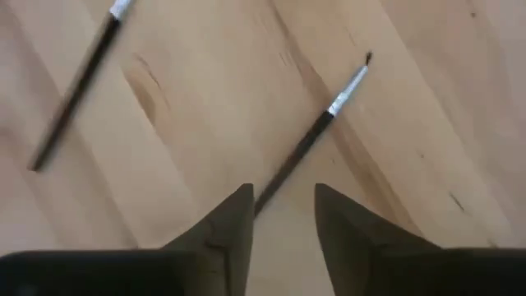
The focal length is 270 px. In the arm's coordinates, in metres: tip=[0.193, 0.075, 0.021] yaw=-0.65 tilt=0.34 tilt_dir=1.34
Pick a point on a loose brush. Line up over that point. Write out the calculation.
Loose brush: at (316, 131)
Going straight down, the gripper lands at: (289, 179)
Offset right in the image ≈ 0.014 m
Offset up in the image ≈ 0.027 m
Image right, in the arm's axes = (cos(yaw), sin(yaw)) = (cos(-0.65), sin(-0.65)) = (0.796, -0.605)
Image up, in the arm's axes = (-sin(yaw), cos(yaw)) = (0.605, 0.796)
Move = offset right × image right + offset up × image up = 0.014 × (0.796, -0.605) + 0.027 × (0.605, 0.796) = (0.027, 0.013) m
Goal = tip + move = (0.193, 0.075) + (0.027, 0.013) = (0.220, 0.088) m
Distance to move = √(0.027² + 0.013²) = 0.030 m
Lined up already (within 0.02 m)? 0.030 ≥ 0.02, so no
